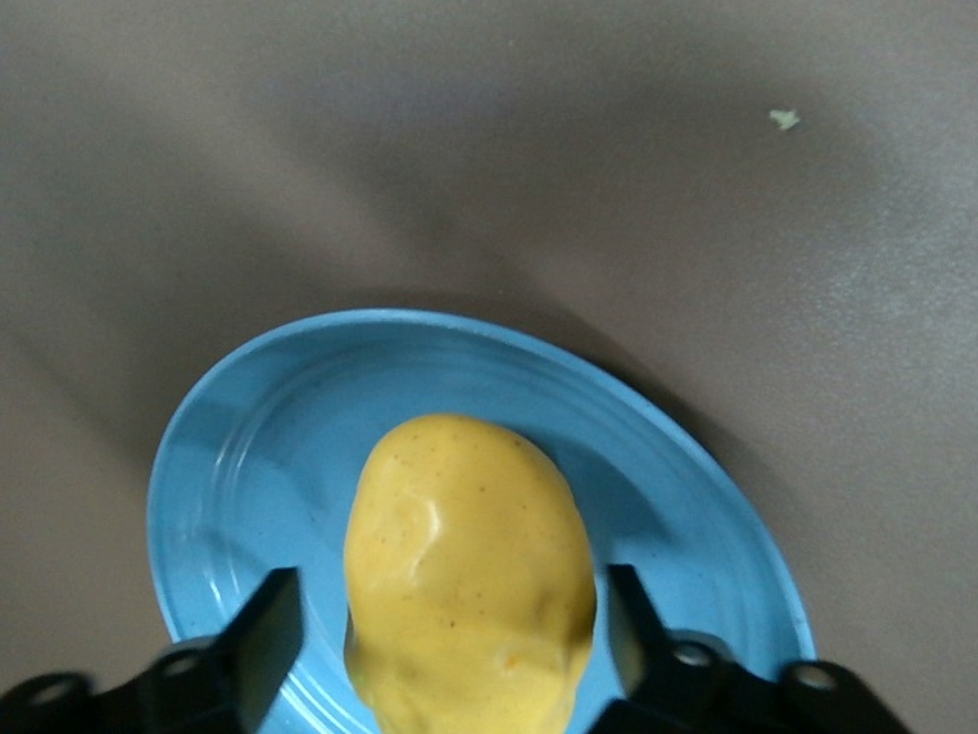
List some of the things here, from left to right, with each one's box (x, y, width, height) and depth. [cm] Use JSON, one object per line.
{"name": "blue plate", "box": [148, 309, 666, 425], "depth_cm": 18.6}
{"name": "yellow potato", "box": [344, 414, 252, 320], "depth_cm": 12.2}
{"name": "small white scrap", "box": [769, 110, 32, 22], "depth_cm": 12.2}

